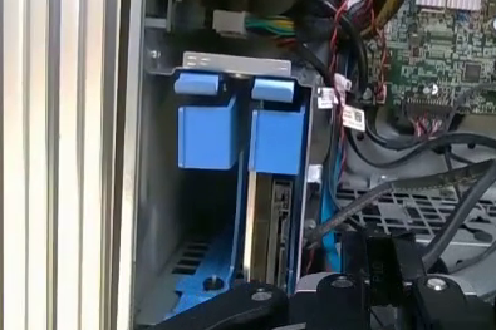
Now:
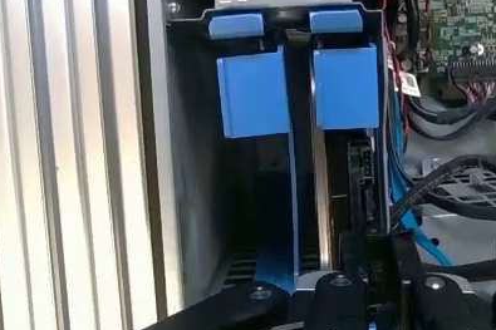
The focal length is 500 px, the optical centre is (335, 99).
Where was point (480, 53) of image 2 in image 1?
[434, 92]
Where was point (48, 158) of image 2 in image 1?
[52, 127]
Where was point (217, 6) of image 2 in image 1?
[185, 66]
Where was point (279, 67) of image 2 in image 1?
[227, 118]
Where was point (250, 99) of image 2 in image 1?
[201, 140]
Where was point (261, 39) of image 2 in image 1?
[217, 93]
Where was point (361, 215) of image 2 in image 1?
[276, 237]
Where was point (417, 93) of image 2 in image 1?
[362, 127]
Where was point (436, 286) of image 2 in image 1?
on the gripper
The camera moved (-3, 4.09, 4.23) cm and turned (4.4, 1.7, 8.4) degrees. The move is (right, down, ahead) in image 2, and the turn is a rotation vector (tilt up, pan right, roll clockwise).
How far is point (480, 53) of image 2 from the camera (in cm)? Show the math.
Same point in image 1: (434, 92)
Lens distortion: small
Without the rotation = (434, 92) rotated by (-4.4, -1.7, -8.4) degrees = (420, 117)
Shift in y = 117 - 53 = 64 px
Pixels from centre = 117 - 99 = 18 px
Depth = (focal length · move down - pixels from centre · move ahead) / shift = (500 · 4.09 - 18 · 4.23) / 64 = (2045 - 76.14) / 64 = 1968.86 / 64 = 30.8 cm
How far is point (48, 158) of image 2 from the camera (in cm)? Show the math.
Same point in image 1: (52, 127)
Lens distortion: small
Without the rotation = (52, 127) rotated by (-4.4, -1.7, -8.4) degrees = (39, 210)
Shift in y = 210 - 158 = 52 px
Pixels from centre = 210 - 99 = 111 px
Depth = (focal length · move down - pixels from centre · move ahead) / shift = (500 · 4.09 - 111 · 4.23) / 52 = (2045 - 469.53) / 52 = 1575.47 / 52 = 30.3 cm
